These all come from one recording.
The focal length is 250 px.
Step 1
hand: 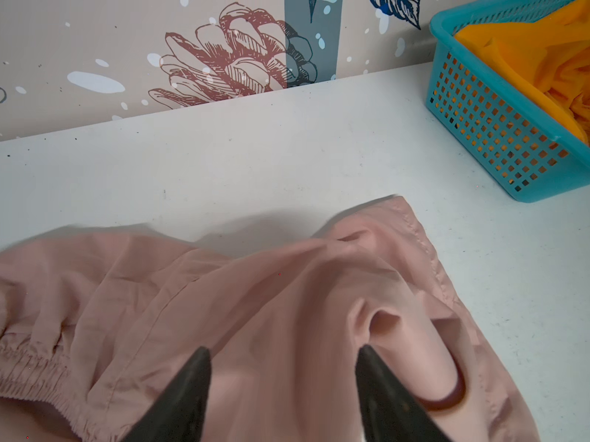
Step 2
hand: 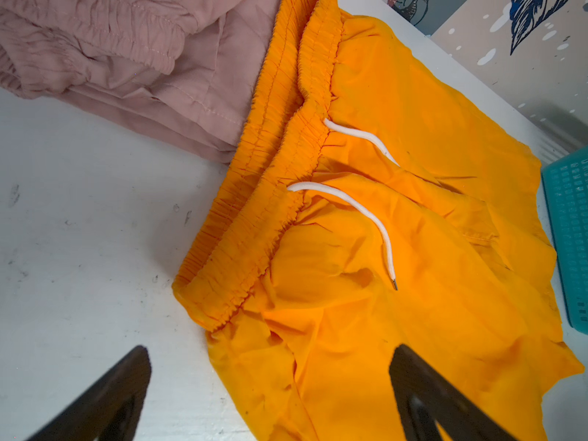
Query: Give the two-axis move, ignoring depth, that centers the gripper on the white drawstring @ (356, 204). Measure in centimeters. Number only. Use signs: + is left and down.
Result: (-7.5, -0.3)
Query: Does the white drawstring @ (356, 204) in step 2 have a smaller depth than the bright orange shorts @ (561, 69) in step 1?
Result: yes
